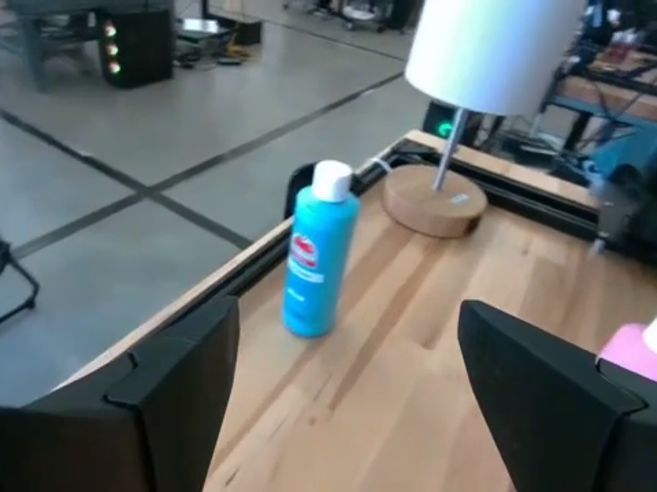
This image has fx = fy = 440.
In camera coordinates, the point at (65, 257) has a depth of 65.4 inches.
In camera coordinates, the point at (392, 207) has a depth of 23.3 inches.
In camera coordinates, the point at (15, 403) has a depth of 46.1 inches.
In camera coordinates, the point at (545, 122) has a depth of 112.3 inches.
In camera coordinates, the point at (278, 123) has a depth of 118.5 inches.
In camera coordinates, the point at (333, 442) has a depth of 13.0 inches.
